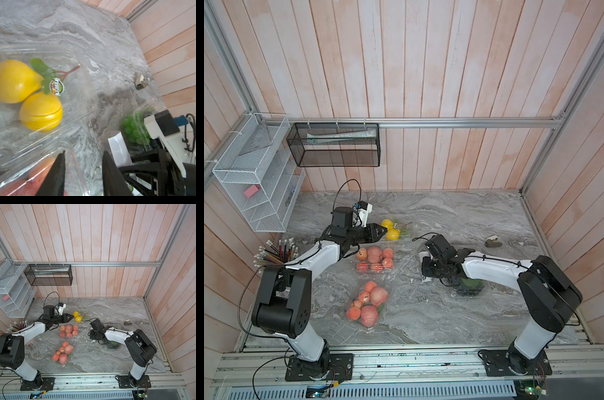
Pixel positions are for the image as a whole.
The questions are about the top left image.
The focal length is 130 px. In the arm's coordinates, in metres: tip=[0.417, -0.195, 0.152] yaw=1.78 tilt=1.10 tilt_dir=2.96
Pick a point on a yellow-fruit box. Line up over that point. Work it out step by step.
Yellow-fruit box: at (3, 126)
Spot straight below the gripper: (29, 157)
Error right in the image ≈ -0.043 m
Error up in the image ≈ 0.038 m
Image right, in the arm's axes = (cos(yaw), sin(yaw)) = (cos(1.78), sin(1.78)) = (-0.208, 0.978)
Image up, in the arm's axes = (-sin(yaw), cos(yaw)) = (-0.978, -0.208)
Move = error right × image right + error up × image up = -0.043 × (-0.208, 0.978) + 0.038 × (-0.978, -0.208) = (-0.028, -0.050) m
Target = tip + move = (0.417, -0.195) + (-0.028, -0.050) = (0.389, -0.245) m
Length of the move = √((-0.028)² + (-0.050)²) = 0.057 m
Lined up already (within 0.02 m)? 0.057 ≥ 0.02, so no
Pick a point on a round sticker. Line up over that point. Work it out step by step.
Round sticker: at (56, 86)
Spot straight below the gripper: (29, 157)
Error right in the image ≈ 0.000 m
Error up in the image ≈ 0.081 m
Image right, in the arm's axes = (cos(yaw), sin(yaw)) = (cos(1.78), sin(1.78)) = (-0.208, 0.978)
Image up, in the arm's axes = (-sin(yaw), cos(yaw)) = (-0.978, -0.208)
Move = error right × image right + error up × image up = 0.000 × (-0.208, 0.978) + 0.081 × (-0.978, -0.208) = (-0.079, -0.017) m
Target = tip + move = (0.417, -0.195) + (-0.079, -0.017) = (0.338, -0.212) m
Length of the move = √((-0.079)² + (-0.017)²) = 0.081 m
Lined up already (within 0.02 m)? 0.081 ≥ 0.02, so no
